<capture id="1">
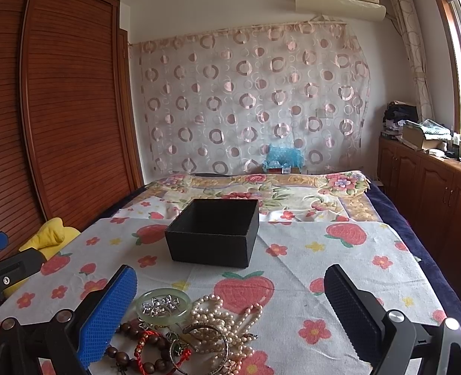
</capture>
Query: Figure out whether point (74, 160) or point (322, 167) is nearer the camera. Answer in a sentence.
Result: Point (74, 160) is in front.
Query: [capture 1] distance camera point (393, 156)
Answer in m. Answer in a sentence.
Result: I'd estimate 1.65 m.
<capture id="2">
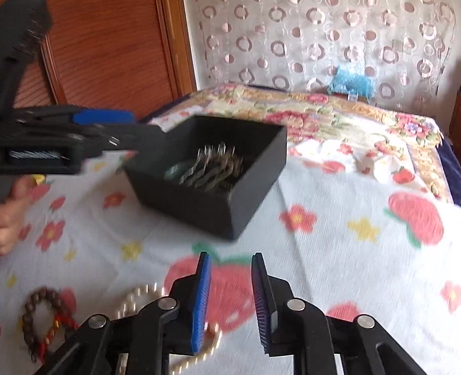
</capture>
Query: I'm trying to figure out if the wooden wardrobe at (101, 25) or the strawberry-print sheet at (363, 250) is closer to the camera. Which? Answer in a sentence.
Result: The nearer one is the strawberry-print sheet.
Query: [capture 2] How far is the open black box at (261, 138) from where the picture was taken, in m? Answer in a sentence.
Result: The depth is 0.25 m.
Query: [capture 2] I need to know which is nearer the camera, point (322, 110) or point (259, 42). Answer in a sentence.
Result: Point (322, 110) is in front.
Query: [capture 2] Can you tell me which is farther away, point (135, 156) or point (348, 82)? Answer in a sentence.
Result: Point (348, 82) is further.
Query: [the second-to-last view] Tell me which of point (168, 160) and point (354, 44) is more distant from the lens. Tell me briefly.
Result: Point (168, 160), I'd say.
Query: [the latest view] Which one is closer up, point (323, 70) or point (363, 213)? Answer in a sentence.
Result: Point (363, 213) is closest.
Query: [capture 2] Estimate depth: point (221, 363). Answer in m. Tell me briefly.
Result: Estimated at 0.12 m.
